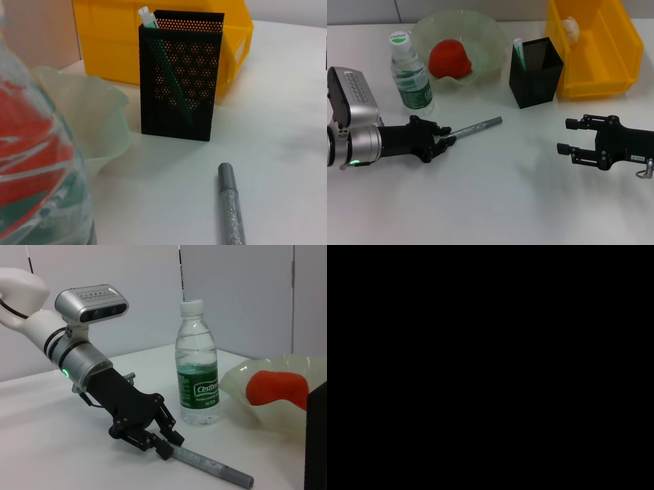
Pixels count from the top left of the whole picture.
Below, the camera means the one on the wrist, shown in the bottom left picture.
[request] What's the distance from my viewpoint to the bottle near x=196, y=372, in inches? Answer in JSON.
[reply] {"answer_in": 16.6}
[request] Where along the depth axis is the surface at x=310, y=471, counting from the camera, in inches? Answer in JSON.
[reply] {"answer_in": 10.9}
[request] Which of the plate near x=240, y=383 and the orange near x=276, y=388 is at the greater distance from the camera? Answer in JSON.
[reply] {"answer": "plate"}
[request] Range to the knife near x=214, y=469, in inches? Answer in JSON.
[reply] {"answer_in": 13.4}
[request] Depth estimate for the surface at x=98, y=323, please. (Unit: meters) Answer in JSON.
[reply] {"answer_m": 0.863}
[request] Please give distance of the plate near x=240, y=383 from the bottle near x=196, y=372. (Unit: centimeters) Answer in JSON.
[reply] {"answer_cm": 10.8}
